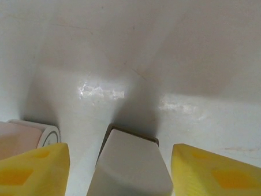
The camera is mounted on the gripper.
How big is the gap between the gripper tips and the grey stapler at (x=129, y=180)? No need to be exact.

The gap is 3 centimeters.

